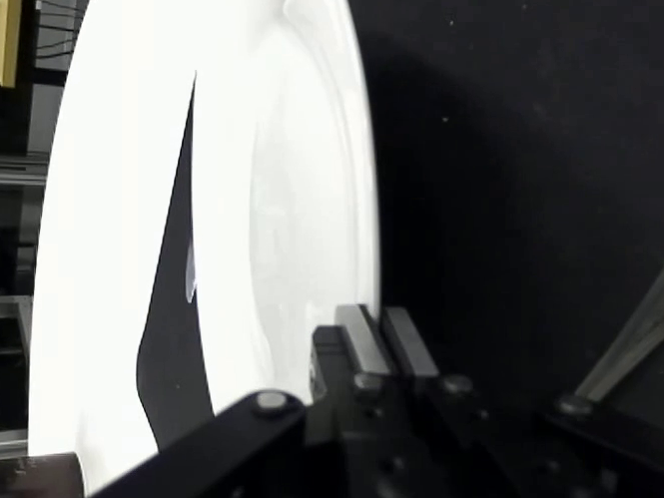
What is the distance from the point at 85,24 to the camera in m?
0.630

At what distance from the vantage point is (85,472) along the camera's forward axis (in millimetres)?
664

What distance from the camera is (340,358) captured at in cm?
14.5

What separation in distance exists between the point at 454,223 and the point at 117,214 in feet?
1.306

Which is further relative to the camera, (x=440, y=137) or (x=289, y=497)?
(x=440, y=137)

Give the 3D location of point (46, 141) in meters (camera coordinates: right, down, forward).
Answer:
(-1.774, -0.673, 4.070)

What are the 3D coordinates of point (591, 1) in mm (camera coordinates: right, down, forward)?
(68, -66, 195)

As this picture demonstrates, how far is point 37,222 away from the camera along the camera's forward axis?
4.247 meters

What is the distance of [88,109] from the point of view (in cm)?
60.8

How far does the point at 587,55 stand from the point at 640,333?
0.075m

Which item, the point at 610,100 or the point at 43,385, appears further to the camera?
the point at 43,385

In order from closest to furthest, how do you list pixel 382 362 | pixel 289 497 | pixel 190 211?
pixel 289 497 < pixel 382 362 < pixel 190 211

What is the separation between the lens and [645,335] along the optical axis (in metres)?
0.179

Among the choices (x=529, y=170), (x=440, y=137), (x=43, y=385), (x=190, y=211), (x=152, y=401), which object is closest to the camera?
(x=529, y=170)

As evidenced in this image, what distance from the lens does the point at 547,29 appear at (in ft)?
0.677

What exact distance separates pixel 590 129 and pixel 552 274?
4.1 cm

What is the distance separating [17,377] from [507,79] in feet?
8.936

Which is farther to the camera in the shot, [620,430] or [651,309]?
[651,309]

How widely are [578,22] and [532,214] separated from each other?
5.3 centimetres

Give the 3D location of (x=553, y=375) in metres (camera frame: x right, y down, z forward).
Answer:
(0.062, 0.036, 0.202)

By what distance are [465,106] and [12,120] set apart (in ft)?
14.222

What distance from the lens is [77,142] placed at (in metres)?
0.698

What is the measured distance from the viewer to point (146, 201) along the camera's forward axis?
1.647 feet
